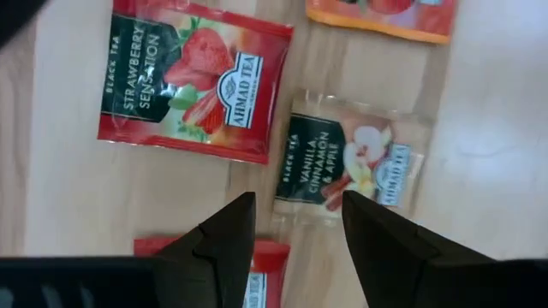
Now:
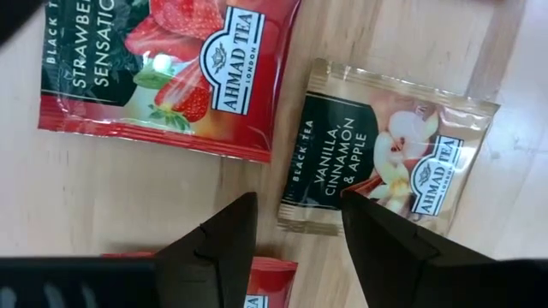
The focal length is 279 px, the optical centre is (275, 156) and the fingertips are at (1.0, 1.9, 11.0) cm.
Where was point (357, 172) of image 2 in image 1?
[332, 173]
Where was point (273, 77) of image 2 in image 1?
[269, 101]
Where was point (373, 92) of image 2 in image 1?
[341, 113]
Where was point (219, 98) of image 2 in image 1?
[230, 116]
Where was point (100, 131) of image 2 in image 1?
[141, 141]
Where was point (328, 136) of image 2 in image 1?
[309, 146]
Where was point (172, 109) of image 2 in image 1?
[195, 124]
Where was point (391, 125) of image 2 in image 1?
[356, 136]
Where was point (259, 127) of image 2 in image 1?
[259, 138]
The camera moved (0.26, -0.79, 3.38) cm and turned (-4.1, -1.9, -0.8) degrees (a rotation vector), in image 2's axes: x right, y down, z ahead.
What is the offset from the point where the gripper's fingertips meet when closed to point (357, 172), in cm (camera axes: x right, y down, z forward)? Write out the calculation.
Same point in image 1: (332, 173)
Lens distortion: small
Without the rotation = (332, 173) rotated by (4.1, 1.9, 0.8) degrees = (341, 154)
Parallax in y = 154 - 172 = -18 px
Pixels from centre = 154 - 156 = -2 px
Depth = (focal length * move down - pixels from centre * move ahead) / parallax = (279 * (-0.79) - (-2) * 3.38) / (-18) = (-220.41 - (-6.76)) / (-18) = -213.65 / (-18) = 11.9 cm
Right of the camera = (x - centre x) * depth / focal length = (357 - 275) * 11.9 / 279 = 3.5 cm
Down from the camera = (y - centre y) * depth / focal length = (172 - 156) * 11.9 / 279 = 0.7 cm
From the fingertips = (right, down, depth) - fingertips = (3.5, 0.7, 11.9) - (1.0, 1.9, 11.0) = (2.5, -1.2, 0.9) cm
Between the fingers? maybe
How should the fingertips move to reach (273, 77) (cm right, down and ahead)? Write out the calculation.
Same point in image 1: (269, 101)
Lens distortion: small
Without the rotation = (269, 101) rotated by (4.1, 1.9, 0.8) degrees = (279, 80)
Parallax in x = 279 - 273 = 6 px, too small to triangulate
Depth by eye ~ 9.5 cm
Right of the camera = (x - centre x) * depth / focal length = (273 - 275) * 9.5 / 279 = -0.1 cm
Down from the camera = (y - centre y) * depth / focal length = (77 - 156) * 9.5 / 279 = -2.7 cm
From the fingertips = (right, down, depth) - fingertips = (-0.1, -2.7, 9.5) - (1.0, 1.9, 11.0) = (-1.1, -4.6, -1.5) cm
Between the fingers? no
